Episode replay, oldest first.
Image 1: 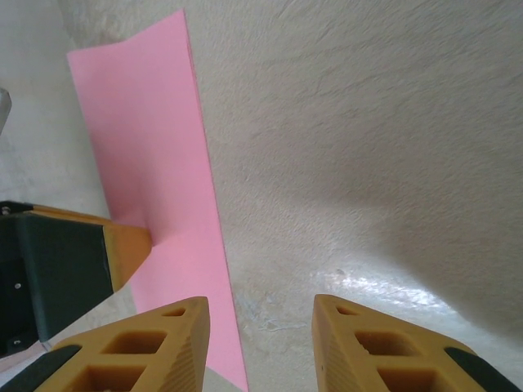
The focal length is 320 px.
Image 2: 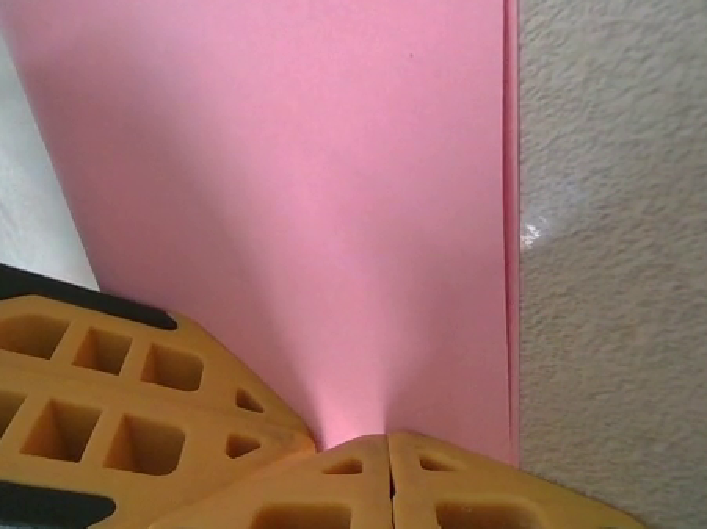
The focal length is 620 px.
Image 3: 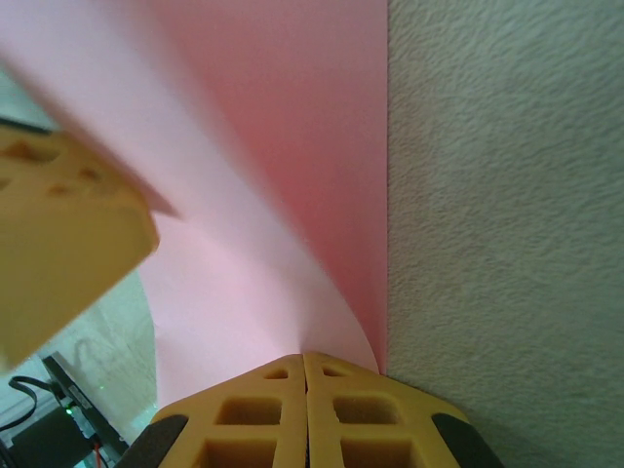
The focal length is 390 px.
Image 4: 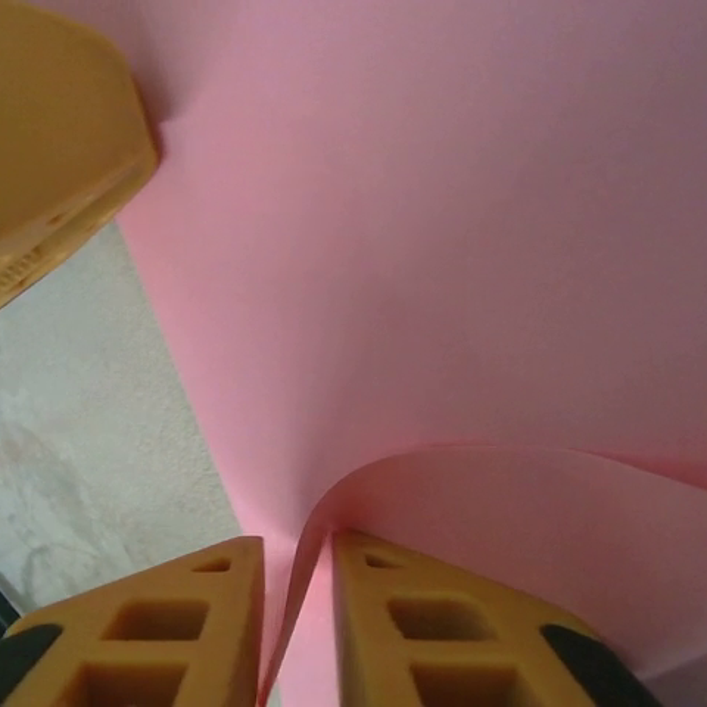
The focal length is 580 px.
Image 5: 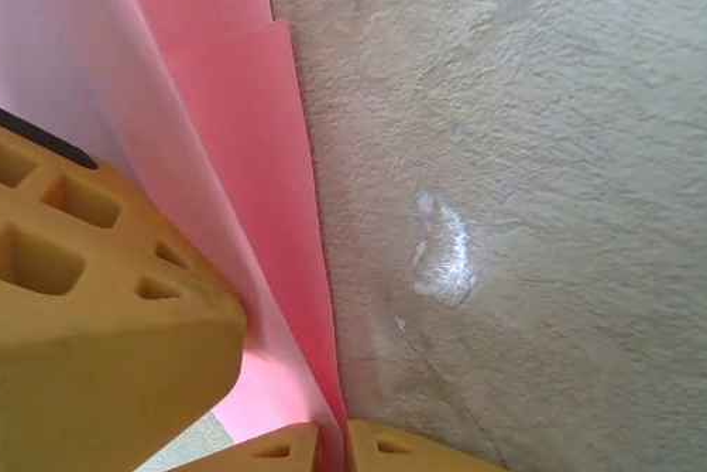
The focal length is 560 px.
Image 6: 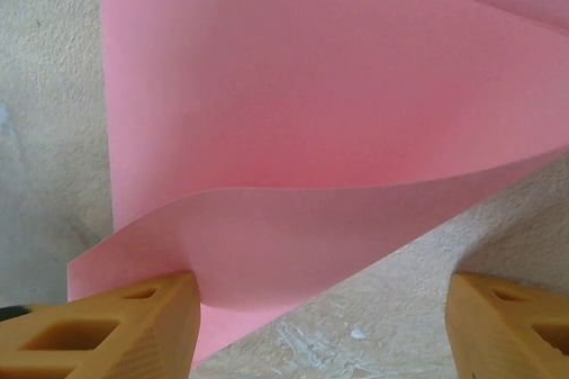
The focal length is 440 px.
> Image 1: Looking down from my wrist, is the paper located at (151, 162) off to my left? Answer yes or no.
Yes
